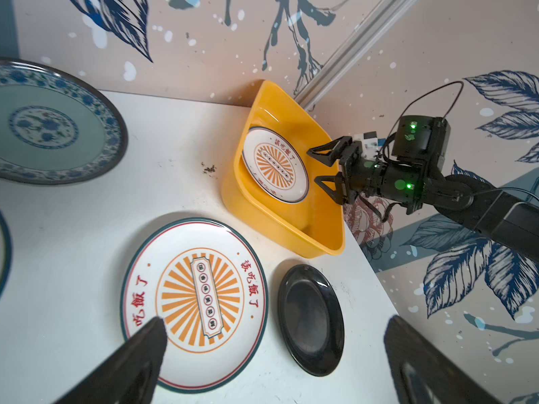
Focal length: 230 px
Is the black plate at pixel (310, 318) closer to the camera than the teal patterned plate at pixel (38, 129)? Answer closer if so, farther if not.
farther
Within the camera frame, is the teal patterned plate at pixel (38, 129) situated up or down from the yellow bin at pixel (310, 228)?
up
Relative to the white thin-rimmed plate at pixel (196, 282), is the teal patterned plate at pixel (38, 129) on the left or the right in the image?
left
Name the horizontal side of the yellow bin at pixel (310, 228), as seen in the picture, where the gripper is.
left
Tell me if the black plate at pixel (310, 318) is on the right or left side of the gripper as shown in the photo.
right
